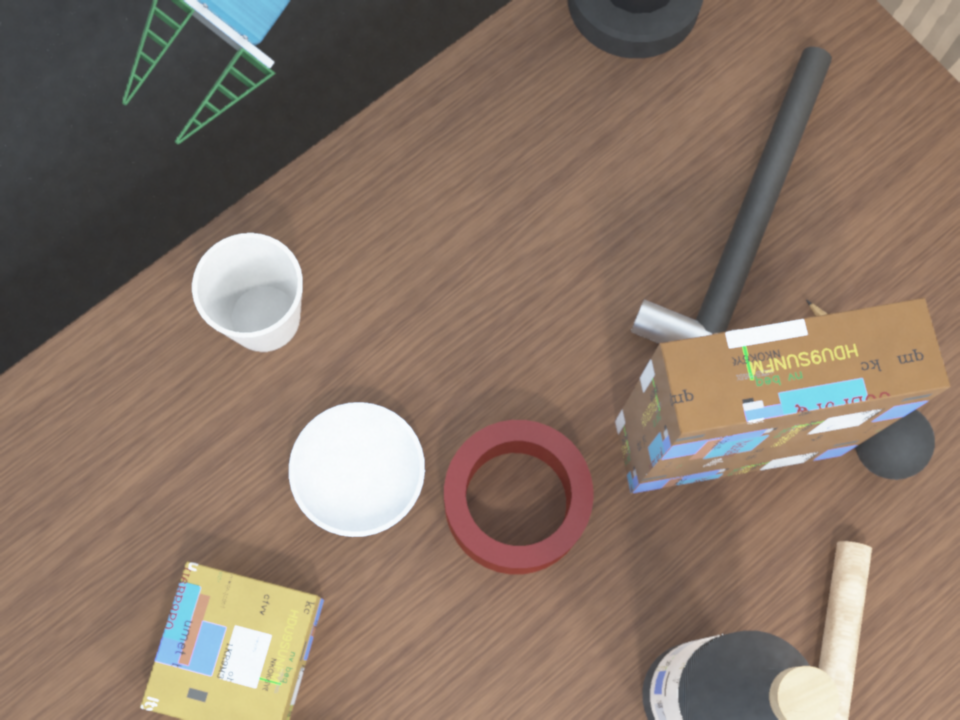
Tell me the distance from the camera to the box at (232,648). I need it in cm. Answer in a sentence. From the viewpoint of this photo, the box at (232,648) is 84.9 centimeters away.
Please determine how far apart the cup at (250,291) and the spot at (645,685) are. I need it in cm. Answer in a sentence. Measured point to point, the cup at (250,291) and the spot at (645,685) are 42.1 centimeters apart.
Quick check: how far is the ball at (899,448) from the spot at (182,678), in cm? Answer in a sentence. The distance from the ball at (899,448) to the spot at (182,678) is 53.0 centimeters.
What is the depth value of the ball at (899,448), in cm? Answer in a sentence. The distance between the lens and the ball at (899,448) is 88.4 centimeters.
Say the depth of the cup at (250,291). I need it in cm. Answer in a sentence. Judging by eye, the cup at (250,291) is 96.0 centimeters from the camera.
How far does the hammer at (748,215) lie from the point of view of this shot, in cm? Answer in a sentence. From the lens, the hammer at (748,215) is about 96.1 centimeters away.
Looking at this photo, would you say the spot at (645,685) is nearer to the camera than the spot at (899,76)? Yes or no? yes
